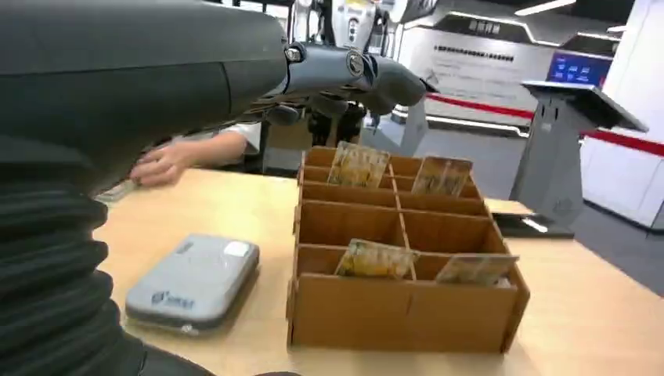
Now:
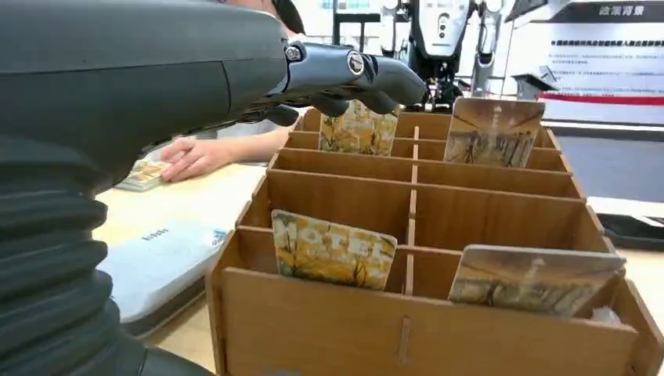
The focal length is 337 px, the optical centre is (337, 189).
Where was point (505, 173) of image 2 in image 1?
[449, 201]
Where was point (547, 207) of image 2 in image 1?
[472, 223]
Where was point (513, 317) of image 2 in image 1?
[467, 288]
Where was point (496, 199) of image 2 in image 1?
[446, 219]
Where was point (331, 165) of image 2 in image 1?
[340, 195]
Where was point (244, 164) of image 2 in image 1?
[198, 168]
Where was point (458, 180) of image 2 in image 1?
[421, 205]
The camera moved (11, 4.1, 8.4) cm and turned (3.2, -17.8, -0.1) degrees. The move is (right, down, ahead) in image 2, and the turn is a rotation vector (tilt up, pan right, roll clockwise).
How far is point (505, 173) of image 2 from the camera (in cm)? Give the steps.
Same point in image 1: (449, 201)
Lens distortion: small
Corrected for the turn = (449, 201) rotated by (-3.2, 17.8, 0.1) degrees = (584, 224)
Shift in x = 584 - 505 = 79 px
Pixels from centre = 584 - 337 = 247 px
Depth = (focal length * move right - pixels from centre * move ahead) / shift = (337 * 11 - 247 * 8.4) / 79 = (3707 - 2074.8) / 79 = 1632.2 / 79 = 20.7 cm
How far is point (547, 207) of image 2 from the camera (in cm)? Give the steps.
Same point in image 1: (472, 223)
Lens distortion: small
Corrected for the turn = (472, 223) rotated by (-3.2, 17.8, 0.1) degrees = (618, 252)
Shift in x = 618 - 547 = 71 px
Pixels from centre = 618 - 337 = 281 px
Depth = (focal length * move right - pixels from centre * move ahead) / shift = (337 * 11 - 281 * 8.4) / 71 = (3707 - 2360.4) / 71 = 1346.6 / 71 = 19.0 cm
